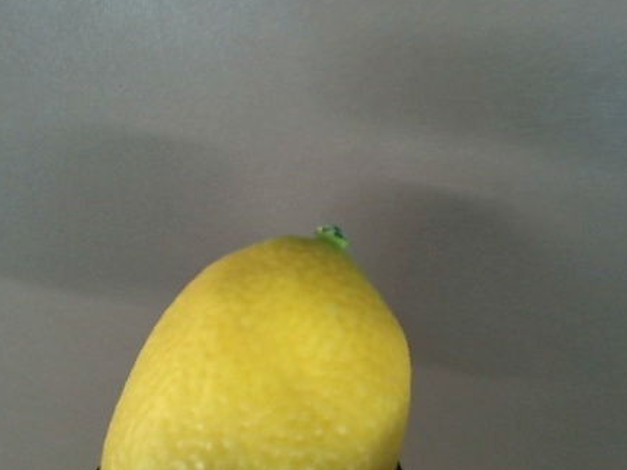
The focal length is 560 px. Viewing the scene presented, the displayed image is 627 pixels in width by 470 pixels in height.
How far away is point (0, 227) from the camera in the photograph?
25.0cm

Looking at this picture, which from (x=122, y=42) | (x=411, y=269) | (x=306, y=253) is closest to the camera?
(x=306, y=253)

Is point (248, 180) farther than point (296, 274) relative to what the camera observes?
Yes

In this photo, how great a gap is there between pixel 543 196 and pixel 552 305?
0.049 metres

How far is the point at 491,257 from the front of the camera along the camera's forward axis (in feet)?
0.783

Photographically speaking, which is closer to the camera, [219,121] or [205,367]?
[205,367]

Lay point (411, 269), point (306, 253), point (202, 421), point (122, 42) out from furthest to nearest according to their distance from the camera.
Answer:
point (411, 269) > point (122, 42) > point (306, 253) > point (202, 421)

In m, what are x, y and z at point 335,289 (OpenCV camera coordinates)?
(0.005, 0.012, 0.120)

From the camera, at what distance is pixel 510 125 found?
0.222 meters

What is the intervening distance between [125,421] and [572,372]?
0.211 meters

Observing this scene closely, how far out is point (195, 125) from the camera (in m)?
0.230

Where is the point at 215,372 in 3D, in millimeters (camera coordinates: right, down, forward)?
(-19, 26, 105)

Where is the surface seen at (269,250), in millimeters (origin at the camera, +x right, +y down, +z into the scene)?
(-10, 4, 129)

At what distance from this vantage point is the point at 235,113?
228 mm

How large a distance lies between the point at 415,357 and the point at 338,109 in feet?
0.380

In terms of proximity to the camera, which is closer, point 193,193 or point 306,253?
point 306,253

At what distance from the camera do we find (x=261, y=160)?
0.764ft

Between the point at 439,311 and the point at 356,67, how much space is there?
109mm

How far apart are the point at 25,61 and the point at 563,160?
0.219 meters

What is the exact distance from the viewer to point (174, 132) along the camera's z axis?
232 mm

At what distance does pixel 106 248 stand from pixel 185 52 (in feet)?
0.305

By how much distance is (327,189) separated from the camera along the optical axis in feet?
0.770

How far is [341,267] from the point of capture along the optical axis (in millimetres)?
128
